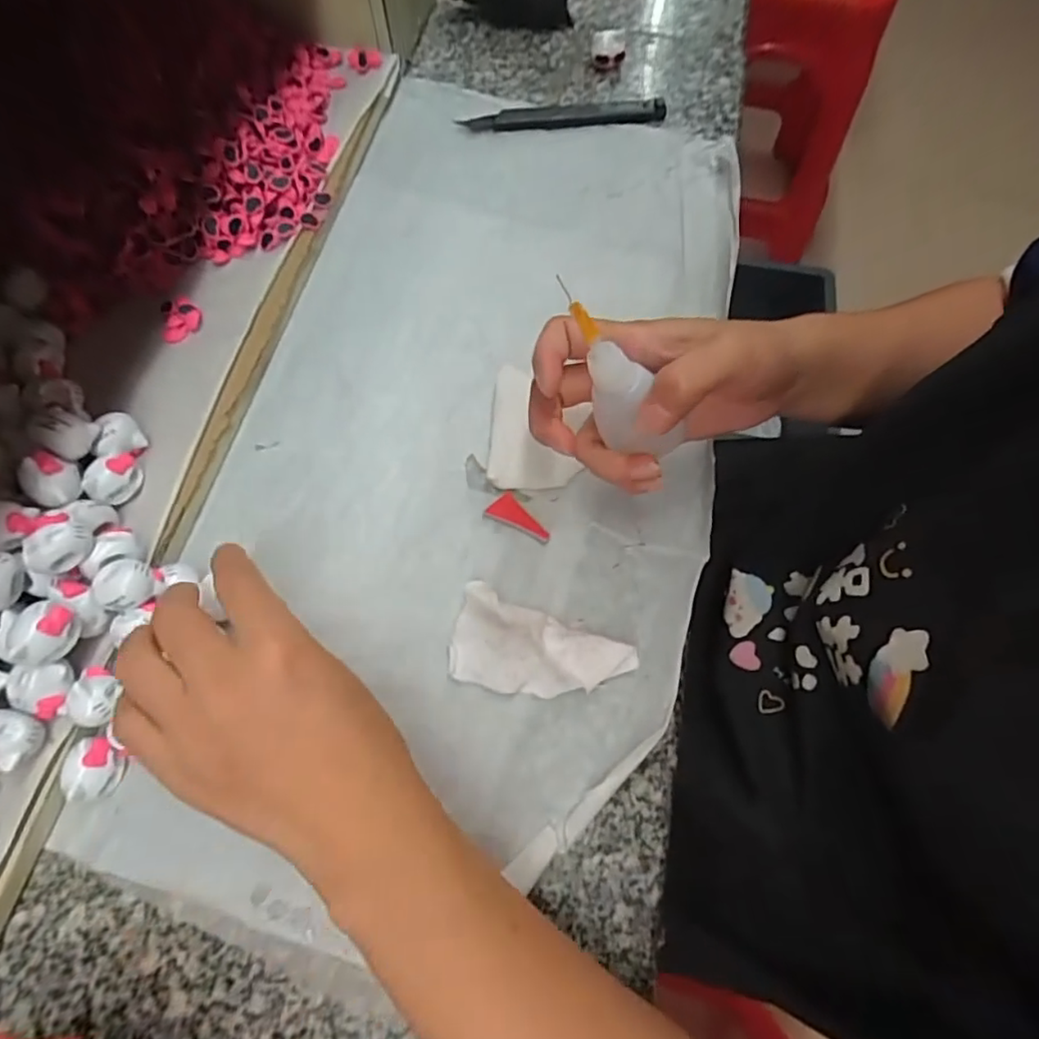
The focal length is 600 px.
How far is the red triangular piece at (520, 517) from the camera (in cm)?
30.8
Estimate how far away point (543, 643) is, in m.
0.27
